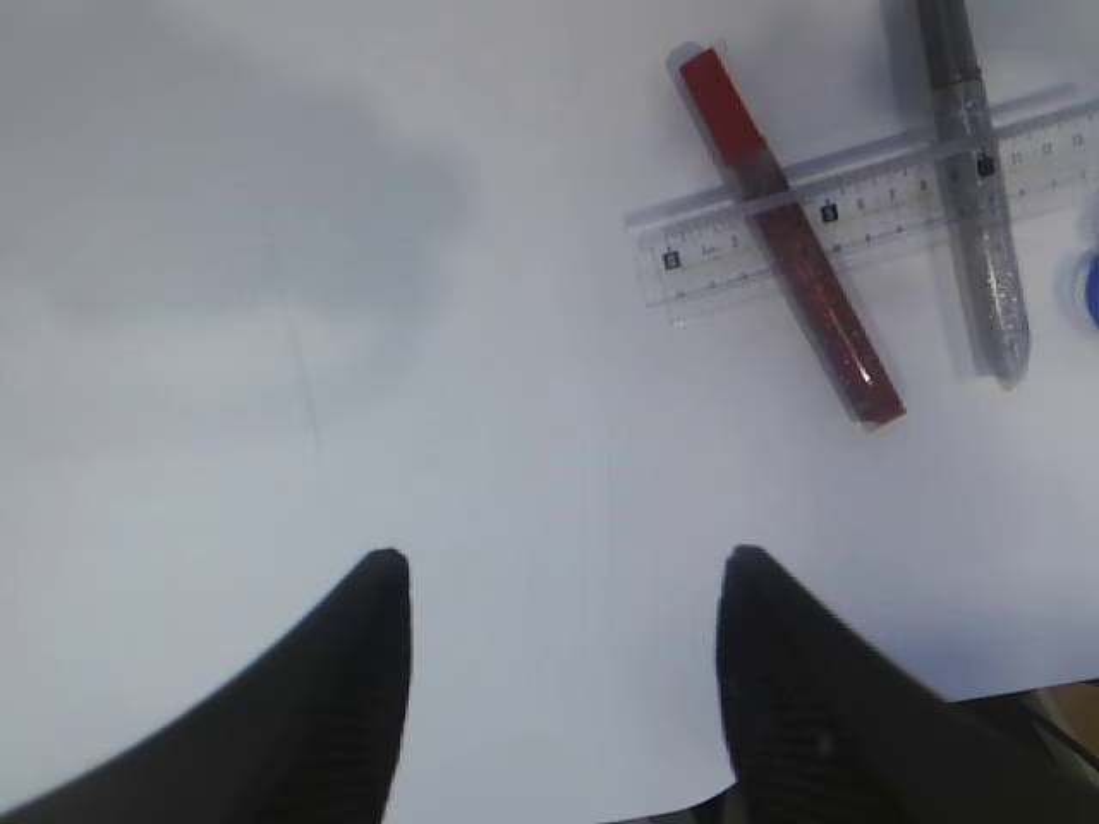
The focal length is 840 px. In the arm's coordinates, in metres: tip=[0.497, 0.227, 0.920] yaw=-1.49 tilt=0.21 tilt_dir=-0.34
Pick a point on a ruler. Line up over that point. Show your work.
Ruler: pixel (880, 210)
Going straight down, the gripper lands at: (518, 399)
Gap right in the picture ≈ 0.111 m
Gap up in the picture ≈ 0.061 m
Picture right, in the arm's axes = (cos(yaw), sin(yaw)) = (cos(-1.49), sin(-1.49)) = (0.081, -0.997)
Picture up, in the arm's axes = (-sin(yaw), cos(yaw)) = (0.997, 0.081)
Move = gap right × picture right + gap up × picture up = 0.111 × (0.081, -0.997) + 0.061 × (0.997, 0.081) = (0.070, -0.106) m
Goal = tip + move = (0.497, 0.227) + (0.070, -0.106) = (0.567, 0.121) m
Distance to move = √(0.070² + (-0.106)²) = 0.127 m
Already lined up (within 0.02 m)? 0.127 ≥ 0.02, so no
